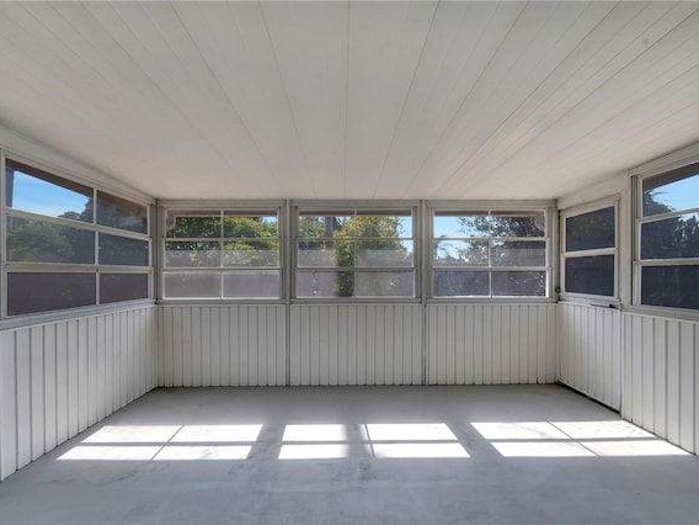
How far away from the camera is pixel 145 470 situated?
2.64 metres

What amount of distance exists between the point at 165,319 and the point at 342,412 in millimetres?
2690

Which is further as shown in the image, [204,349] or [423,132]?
[204,349]

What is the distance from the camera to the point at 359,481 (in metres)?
2.49

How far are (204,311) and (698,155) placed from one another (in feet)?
17.5

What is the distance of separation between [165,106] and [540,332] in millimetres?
4993

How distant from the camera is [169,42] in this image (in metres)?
1.55

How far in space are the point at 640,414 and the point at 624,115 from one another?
2.85m

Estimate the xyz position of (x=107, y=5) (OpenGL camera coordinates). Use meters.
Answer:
(-0.93, 0.99, -1.34)

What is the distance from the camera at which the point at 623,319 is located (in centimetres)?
360

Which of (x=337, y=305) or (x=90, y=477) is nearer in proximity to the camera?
(x=90, y=477)

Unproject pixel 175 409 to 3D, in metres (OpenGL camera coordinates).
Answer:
(-1.92, -1.62, -3.85)

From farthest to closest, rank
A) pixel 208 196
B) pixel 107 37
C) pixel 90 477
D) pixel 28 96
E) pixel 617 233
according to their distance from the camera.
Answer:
1. pixel 208 196
2. pixel 617 233
3. pixel 90 477
4. pixel 28 96
5. pixel 107 37

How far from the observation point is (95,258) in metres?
3.59

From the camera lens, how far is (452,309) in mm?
4825

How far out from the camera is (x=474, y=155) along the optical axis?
3086mm

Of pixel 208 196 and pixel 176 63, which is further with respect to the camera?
pixel 208 196

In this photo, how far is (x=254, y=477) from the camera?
254 centimetres

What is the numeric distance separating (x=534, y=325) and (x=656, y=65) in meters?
3.75

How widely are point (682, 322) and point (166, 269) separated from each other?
18.4ft

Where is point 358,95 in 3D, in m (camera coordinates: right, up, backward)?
(0.05, 0.95, -2.00)

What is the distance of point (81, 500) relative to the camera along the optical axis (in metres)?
2.30

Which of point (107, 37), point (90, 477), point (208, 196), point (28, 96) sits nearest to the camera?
point (107, 37)
